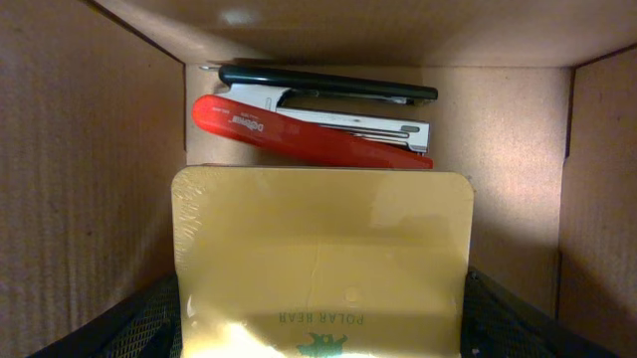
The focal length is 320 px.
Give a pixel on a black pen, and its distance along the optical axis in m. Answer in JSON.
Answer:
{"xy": [328, 84], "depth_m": 0.140}

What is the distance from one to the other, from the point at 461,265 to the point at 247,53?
0.110 m

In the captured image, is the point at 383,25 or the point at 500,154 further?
the point at 500,154

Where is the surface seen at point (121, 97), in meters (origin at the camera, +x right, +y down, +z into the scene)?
(-0.065, -0.027, 0.107)

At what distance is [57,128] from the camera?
0.268 ft

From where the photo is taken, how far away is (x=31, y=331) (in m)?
0.076

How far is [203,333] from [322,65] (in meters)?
0.116

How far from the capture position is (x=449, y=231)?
83 millimetres

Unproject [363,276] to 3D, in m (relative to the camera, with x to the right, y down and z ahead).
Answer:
(0.013, 0.026, 0.084)

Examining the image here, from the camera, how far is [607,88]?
12.9cm

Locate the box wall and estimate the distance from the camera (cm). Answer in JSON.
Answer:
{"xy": [81, 149], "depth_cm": 9.0}

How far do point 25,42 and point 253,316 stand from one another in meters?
0.085

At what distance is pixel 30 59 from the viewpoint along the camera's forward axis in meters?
0.073

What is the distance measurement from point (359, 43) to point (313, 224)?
0.243 ft

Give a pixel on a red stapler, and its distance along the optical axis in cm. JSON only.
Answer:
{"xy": [310, 129], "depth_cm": 13.6}

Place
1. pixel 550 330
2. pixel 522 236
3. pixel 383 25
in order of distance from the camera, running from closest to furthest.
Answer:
pixel 550 330
pixel 383 25
pixel 522 236

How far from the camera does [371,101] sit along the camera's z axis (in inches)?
5.93

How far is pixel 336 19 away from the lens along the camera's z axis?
100 millimetres

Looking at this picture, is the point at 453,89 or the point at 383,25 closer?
the point at 383,25

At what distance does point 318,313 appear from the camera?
85 millimetres
